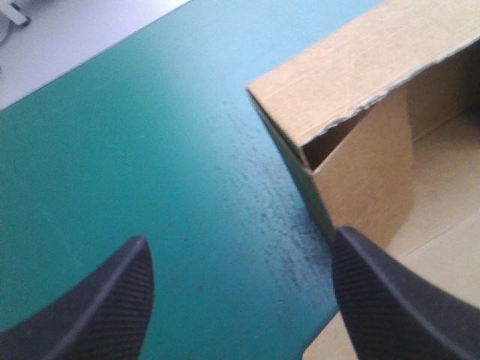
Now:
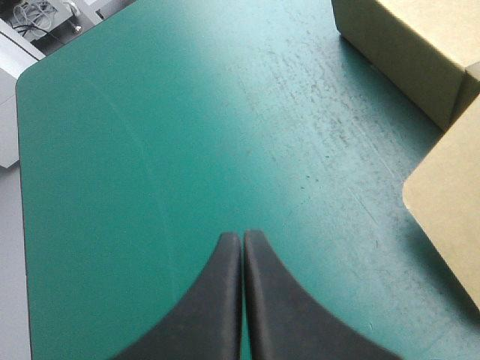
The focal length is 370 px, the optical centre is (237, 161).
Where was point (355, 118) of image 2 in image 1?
[306, 258]
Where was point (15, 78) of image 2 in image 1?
out of view
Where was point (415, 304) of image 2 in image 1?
out of view
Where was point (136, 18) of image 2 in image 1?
[68, 104]
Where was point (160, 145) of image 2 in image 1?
hidden
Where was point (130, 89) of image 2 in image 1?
[66, 197]
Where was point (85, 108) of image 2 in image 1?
[16, 217]
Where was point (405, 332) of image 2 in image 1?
out of view
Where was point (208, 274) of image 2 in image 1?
on the gripper
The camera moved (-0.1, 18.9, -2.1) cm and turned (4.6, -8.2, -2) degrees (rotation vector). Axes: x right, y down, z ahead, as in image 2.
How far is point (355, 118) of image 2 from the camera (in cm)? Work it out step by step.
In image 1: (306, 258)
Lens distortion: small
Corrected for the turn = (306, 258) rotated by (-4.6, 8.2, 2) degrees = (361, 298)
Disparity in y = 298 − 118 = 180 px
Pixels from centre = 298 − 161 = 137 px
Depth = (focal length × move down − pixels from centre × move ahead) / disparity = (370 × 18.9 − 137 × (-2.1)) / 180 = (6993 − (-287.7)) / 180 = 7280.7 / 180 = 40.4 cm
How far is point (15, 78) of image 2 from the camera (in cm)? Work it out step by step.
In image 1: out of view, so can't triangulate
Depth ≈ 142.0 cm
